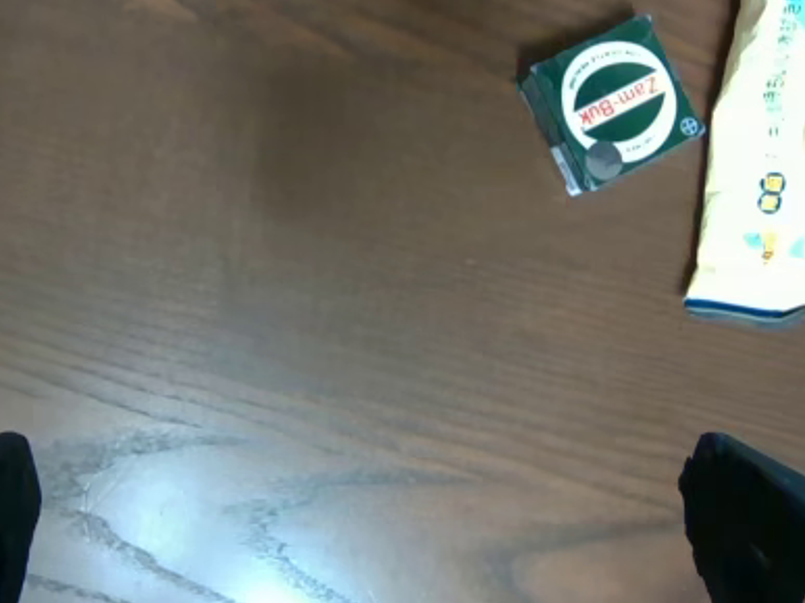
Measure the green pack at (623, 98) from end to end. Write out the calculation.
Real size ≈ 6.5 cm
Edges: (546, 137), (672, 74)
Apparent size = √((672 − 546)² + (137 − 74)²) = 141 px
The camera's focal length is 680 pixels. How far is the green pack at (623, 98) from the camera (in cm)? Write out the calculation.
Depth = focal length × real size ÷ apparent size = 680 × 6.5 ÷ 141 = 31.3 cm
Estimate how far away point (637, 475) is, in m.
0.323
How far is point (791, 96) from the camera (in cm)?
30.2
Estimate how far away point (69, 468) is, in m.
0.290
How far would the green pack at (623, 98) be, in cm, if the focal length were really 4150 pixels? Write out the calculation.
Depth = focal length × real size ÷ apparent size = 4150 × 6.5 ÷ 141 = 191.3 cm
